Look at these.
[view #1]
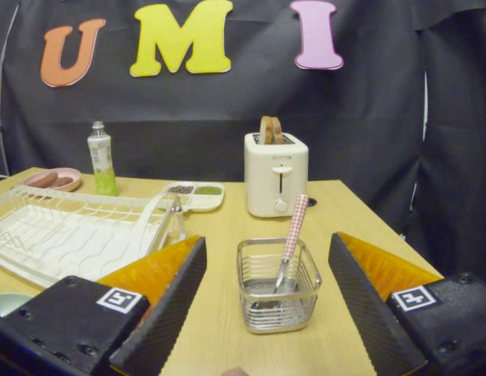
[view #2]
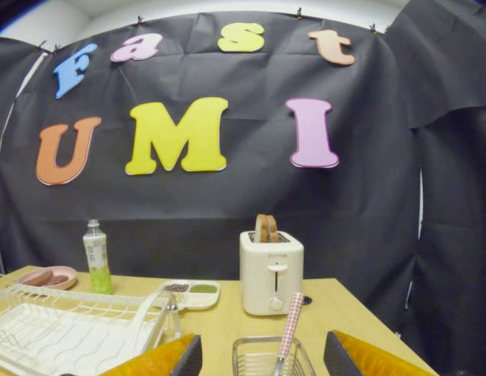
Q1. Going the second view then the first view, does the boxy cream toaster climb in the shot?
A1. Yes

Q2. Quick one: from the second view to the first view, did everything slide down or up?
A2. Up

